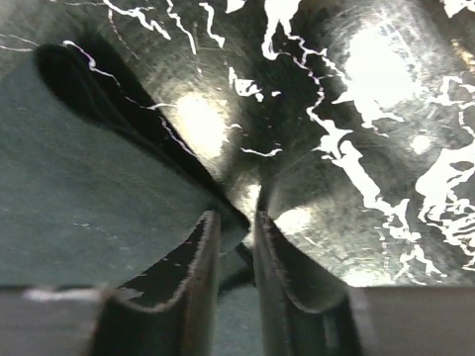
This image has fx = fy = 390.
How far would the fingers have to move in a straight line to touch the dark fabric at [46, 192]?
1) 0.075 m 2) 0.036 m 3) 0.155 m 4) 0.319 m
1)
